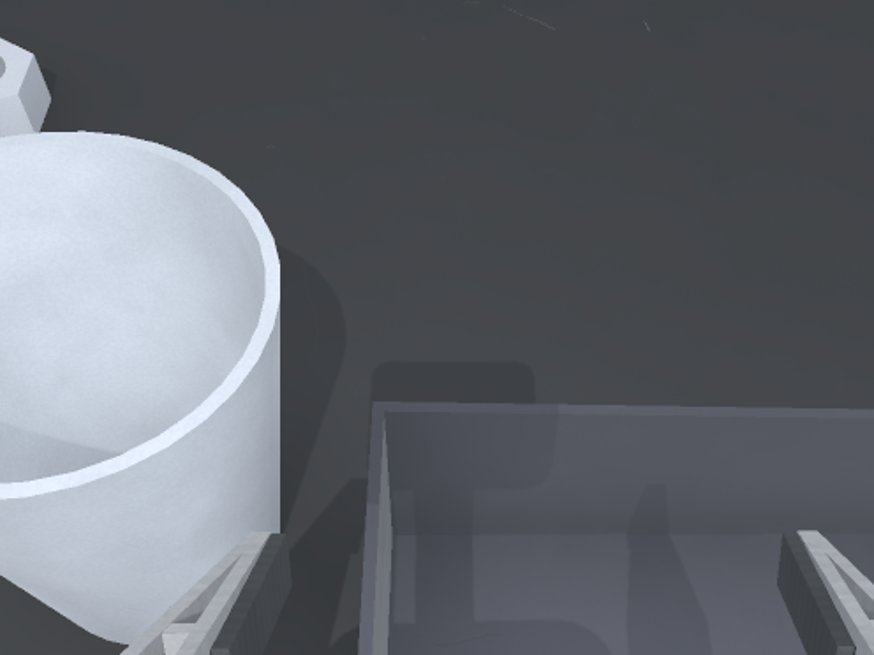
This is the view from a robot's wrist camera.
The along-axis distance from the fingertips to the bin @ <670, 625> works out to 4.2 in.
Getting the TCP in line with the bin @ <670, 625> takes 1.5 in to the right and 3.4 in down.
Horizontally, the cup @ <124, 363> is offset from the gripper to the left.
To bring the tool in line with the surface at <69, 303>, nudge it left.
